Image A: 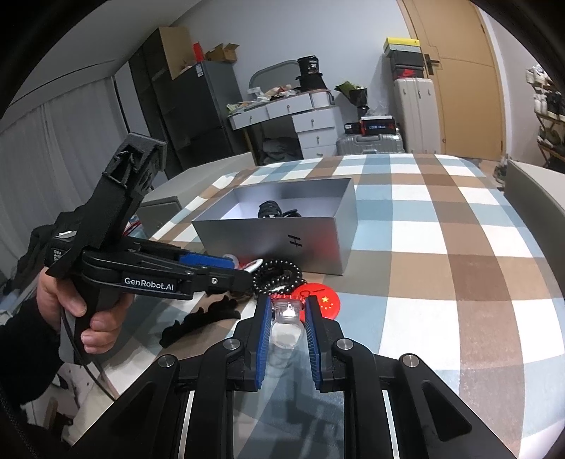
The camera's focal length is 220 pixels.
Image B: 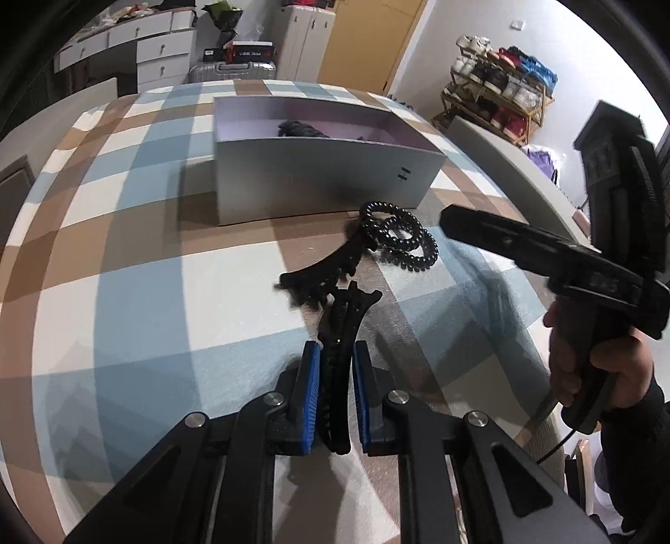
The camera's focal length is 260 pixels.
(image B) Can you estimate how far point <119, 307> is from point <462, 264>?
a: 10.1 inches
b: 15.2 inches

a

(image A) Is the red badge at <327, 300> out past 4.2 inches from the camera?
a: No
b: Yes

b

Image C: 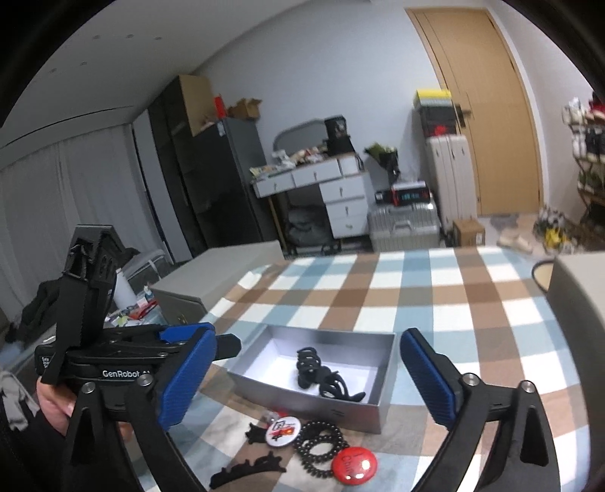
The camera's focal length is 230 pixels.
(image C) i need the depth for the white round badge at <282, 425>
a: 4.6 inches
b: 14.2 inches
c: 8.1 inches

c

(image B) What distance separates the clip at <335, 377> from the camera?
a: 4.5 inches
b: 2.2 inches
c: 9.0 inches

a

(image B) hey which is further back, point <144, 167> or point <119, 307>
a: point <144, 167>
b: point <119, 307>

a

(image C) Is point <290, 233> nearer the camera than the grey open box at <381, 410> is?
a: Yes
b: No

b

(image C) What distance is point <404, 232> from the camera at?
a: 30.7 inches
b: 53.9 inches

b

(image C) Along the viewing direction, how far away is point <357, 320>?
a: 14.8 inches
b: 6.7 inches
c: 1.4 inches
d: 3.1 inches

a

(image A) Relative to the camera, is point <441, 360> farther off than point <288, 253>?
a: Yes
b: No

b

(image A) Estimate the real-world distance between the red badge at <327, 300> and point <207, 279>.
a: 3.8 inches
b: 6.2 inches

a

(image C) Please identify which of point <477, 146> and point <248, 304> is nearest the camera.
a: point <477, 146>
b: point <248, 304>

b

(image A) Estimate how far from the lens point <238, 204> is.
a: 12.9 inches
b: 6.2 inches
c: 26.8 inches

a

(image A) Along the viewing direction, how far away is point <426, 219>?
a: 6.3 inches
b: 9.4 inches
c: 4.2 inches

b

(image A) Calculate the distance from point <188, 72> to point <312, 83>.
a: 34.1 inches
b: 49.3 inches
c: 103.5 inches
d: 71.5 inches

b

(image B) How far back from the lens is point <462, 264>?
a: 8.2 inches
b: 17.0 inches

a

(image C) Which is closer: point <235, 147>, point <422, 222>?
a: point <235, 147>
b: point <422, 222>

b

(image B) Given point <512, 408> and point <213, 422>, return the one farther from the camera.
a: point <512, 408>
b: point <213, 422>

a

